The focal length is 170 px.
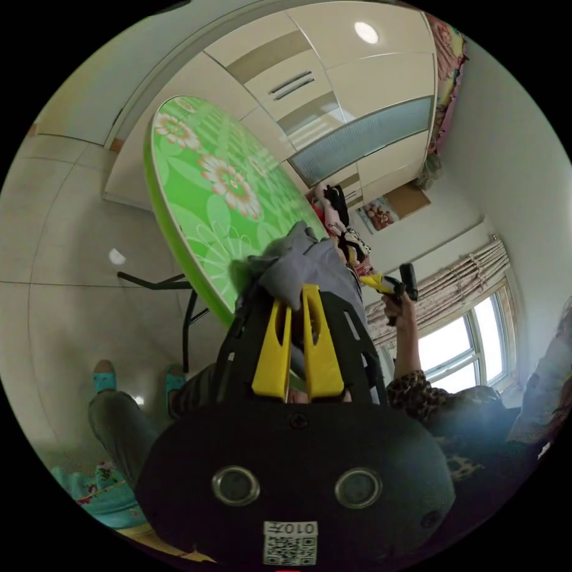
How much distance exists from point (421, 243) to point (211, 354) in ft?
9.746

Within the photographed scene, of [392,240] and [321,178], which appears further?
[392,240]

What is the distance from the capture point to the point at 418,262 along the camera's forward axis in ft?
6.740

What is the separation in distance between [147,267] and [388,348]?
2.866 metres

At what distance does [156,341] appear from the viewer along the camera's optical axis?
78.6 cm

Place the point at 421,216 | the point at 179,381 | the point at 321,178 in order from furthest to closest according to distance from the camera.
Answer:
the point at 421,216
the point at 321,178
the point at 179,381

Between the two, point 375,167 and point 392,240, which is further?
point 392,240

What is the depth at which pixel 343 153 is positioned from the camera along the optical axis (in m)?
1.243

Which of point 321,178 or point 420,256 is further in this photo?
point 420,256

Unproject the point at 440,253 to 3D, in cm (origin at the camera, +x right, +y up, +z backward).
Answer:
(224.8, 48.5, -188.8)

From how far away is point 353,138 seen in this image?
1.094 meters

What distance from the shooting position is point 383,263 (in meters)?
2.386

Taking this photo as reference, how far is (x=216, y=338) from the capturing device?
1.174 meters

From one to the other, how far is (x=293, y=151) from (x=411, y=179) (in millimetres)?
2047

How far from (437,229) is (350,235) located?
1504mm

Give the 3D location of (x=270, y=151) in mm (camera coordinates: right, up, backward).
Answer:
(-118, 985, -1052)

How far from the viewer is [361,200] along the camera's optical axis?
6.973 feet

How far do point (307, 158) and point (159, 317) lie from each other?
159.5 centimetres

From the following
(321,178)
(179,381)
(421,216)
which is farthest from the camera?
(421,216)

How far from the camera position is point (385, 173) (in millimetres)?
1647

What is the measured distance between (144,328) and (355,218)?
2.973 meters

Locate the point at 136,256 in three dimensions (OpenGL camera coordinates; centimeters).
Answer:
(-94.7, 19.2, -84.8)

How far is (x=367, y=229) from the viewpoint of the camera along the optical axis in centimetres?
250.9
